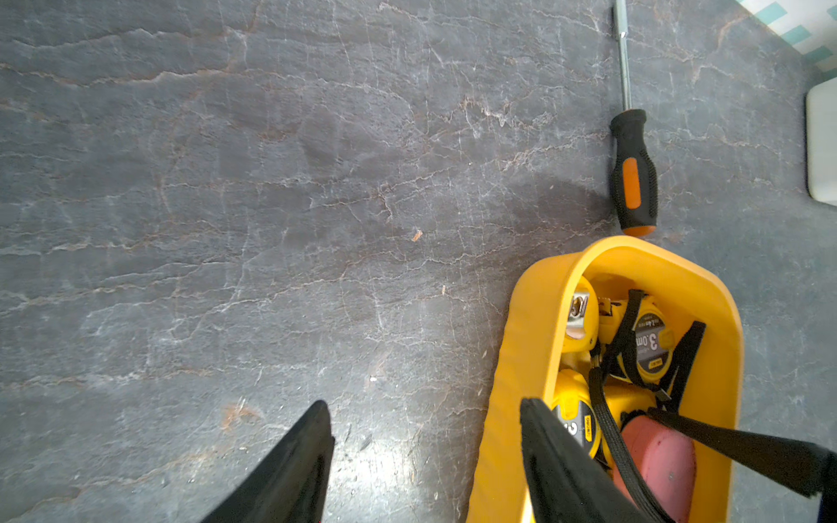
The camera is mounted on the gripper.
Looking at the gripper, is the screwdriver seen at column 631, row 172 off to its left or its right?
Right.
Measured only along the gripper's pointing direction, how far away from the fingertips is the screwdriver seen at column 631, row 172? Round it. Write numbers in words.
Seventeen centimetres.
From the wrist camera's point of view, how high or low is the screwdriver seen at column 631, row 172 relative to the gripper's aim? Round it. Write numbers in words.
Four centimetres up.
